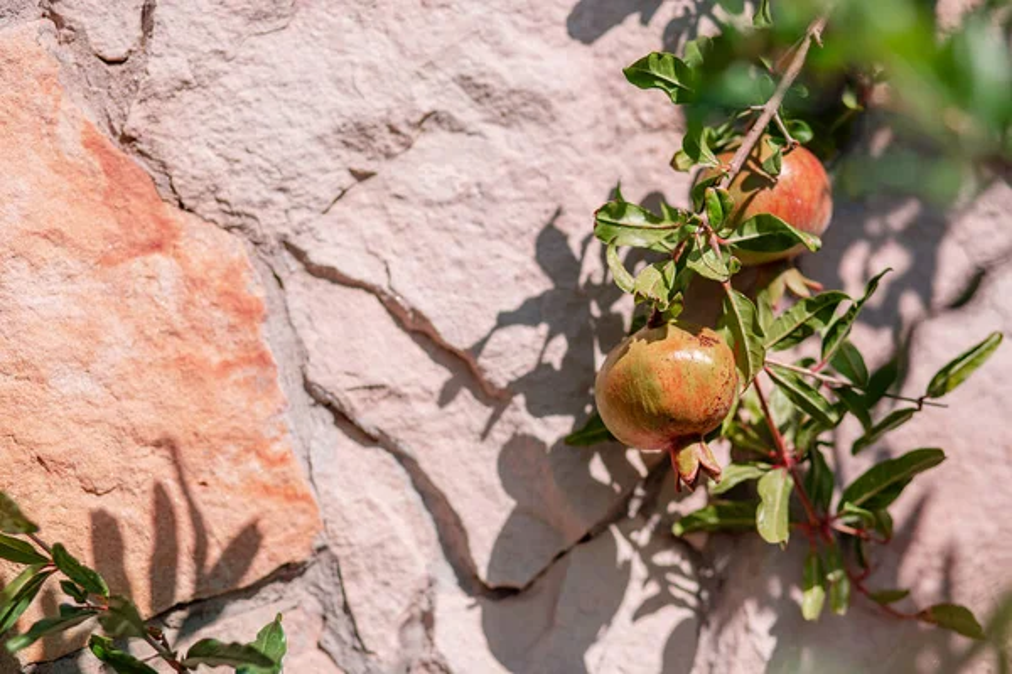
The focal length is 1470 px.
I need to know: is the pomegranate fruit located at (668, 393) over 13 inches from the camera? yes
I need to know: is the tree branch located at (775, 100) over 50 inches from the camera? no
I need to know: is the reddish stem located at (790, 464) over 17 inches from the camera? yes
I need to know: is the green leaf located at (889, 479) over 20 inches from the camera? yes
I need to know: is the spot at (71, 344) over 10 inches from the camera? yes
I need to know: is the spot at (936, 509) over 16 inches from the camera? yes
